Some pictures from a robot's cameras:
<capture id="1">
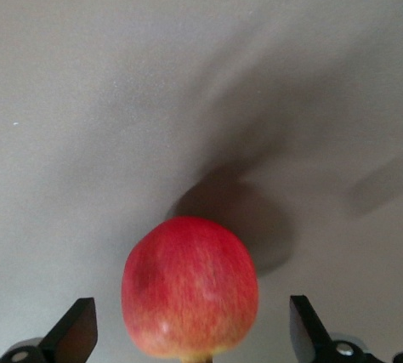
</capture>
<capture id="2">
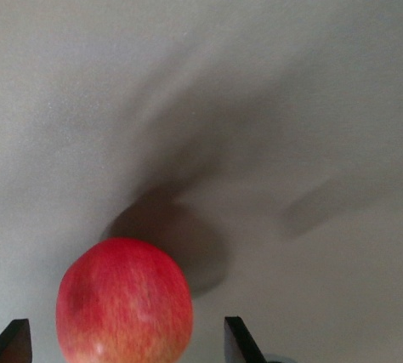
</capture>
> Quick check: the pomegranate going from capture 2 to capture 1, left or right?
right
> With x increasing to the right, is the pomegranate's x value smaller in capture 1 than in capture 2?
no
